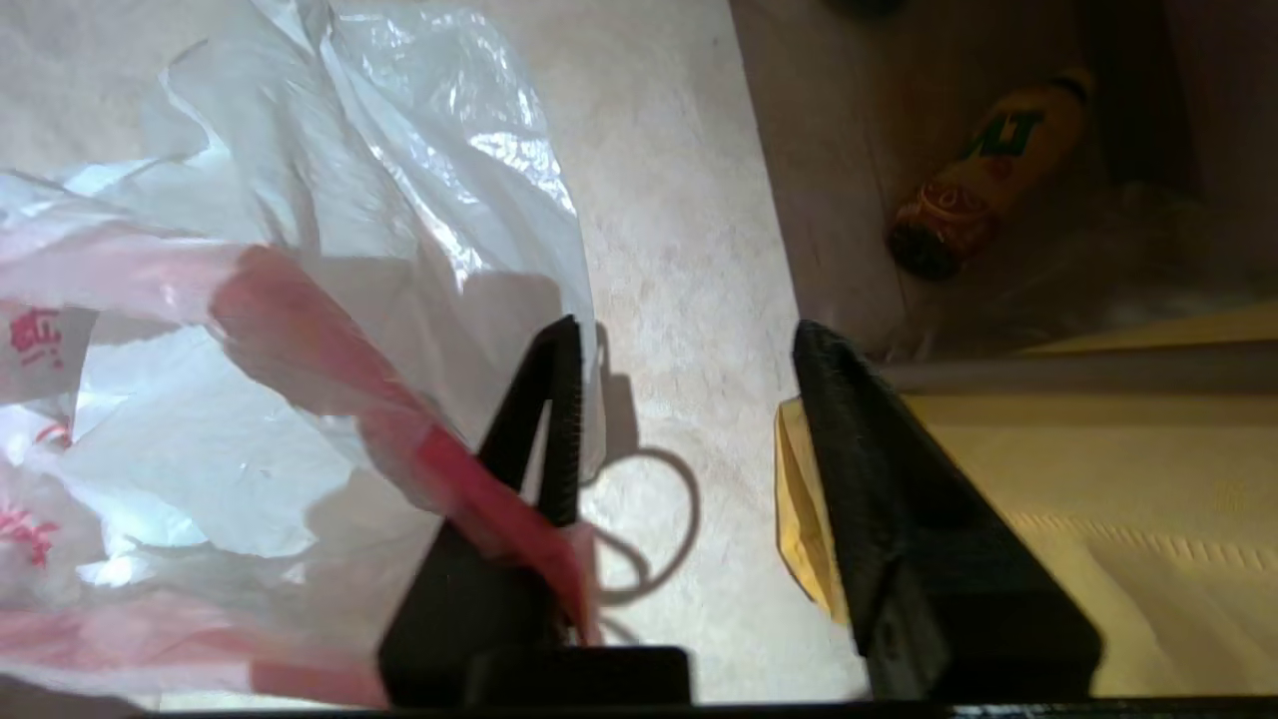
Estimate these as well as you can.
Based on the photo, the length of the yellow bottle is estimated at twenty centimetres.
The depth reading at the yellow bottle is forty-three centimetres.
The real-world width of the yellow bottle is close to five centimetres.
